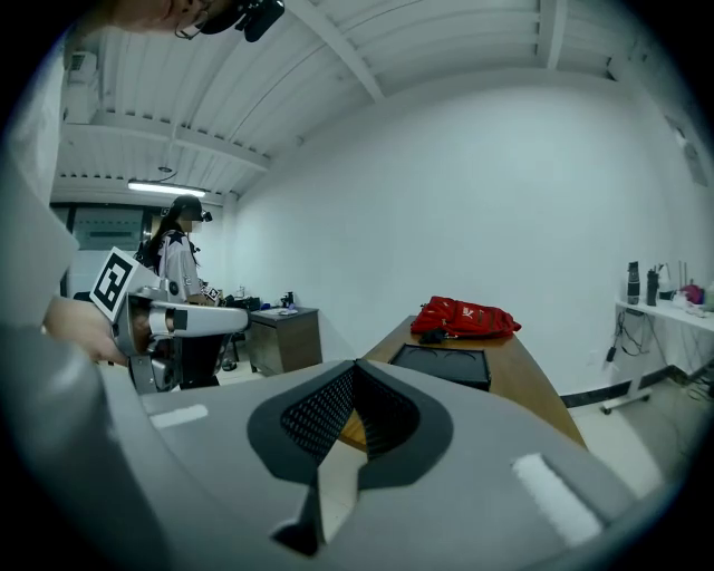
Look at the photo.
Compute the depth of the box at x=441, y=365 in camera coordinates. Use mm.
368 mm
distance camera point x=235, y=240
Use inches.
109 in
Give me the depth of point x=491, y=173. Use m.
0.79 m
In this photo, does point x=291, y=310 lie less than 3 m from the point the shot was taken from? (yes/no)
yes
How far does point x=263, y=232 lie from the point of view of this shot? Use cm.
216 cm
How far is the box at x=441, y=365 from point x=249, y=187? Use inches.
139 in
